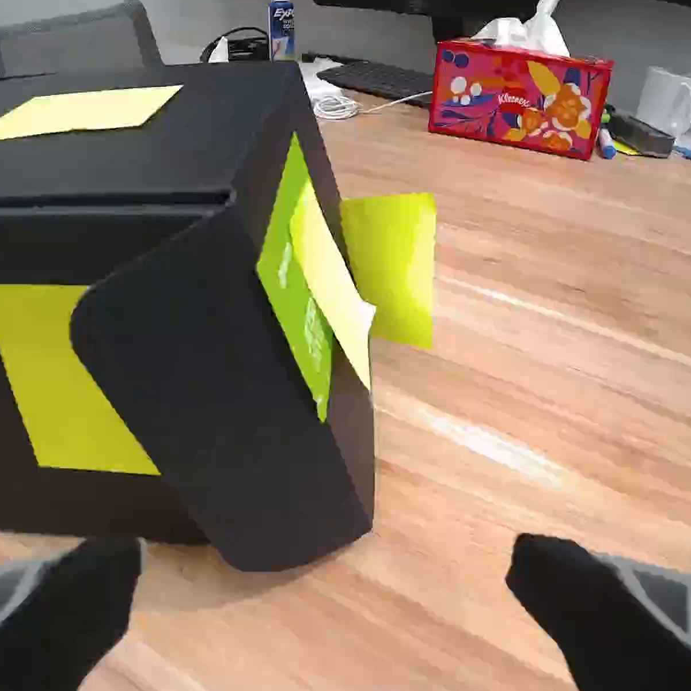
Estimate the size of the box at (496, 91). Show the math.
Actual size ≈ 22.4 cm
Edge pixels: (434, 80), (603, 110)
Apparent size = √((603 - 434)² + (110 - 80)²) = 172 px
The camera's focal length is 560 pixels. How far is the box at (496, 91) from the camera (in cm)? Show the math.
Distance = focal length × actual size / apparent size = 560 × 22.4 / 172 = 72.9 cm
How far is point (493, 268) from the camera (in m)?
0.456
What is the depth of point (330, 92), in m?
0.869
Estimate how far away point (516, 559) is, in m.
0.109
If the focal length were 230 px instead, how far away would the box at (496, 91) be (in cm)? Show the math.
Distance = focal length × actual size / apparent size = 230 × 22.4 / 172 = 30.0 cm
